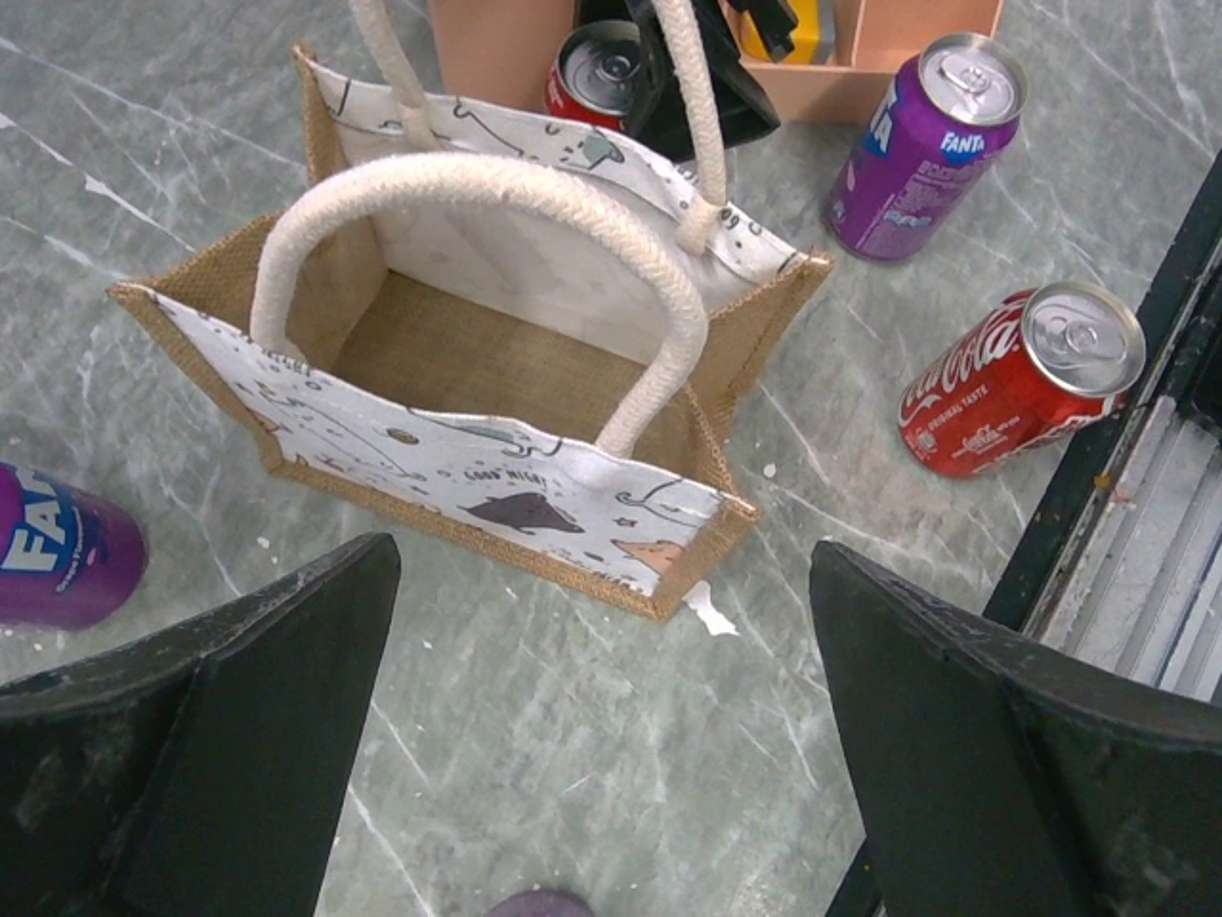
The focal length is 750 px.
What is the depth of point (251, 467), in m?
0.384
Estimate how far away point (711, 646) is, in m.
0.375
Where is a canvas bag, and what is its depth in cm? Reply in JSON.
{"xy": [520, 348], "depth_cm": 41.2}
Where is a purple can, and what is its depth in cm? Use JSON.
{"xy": [944, 123], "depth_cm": 34.5}
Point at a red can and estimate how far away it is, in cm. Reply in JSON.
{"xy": [1045, 367], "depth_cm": 30.8}
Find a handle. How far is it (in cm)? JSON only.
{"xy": [392, 182], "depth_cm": 15.6}
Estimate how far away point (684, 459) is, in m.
0.272
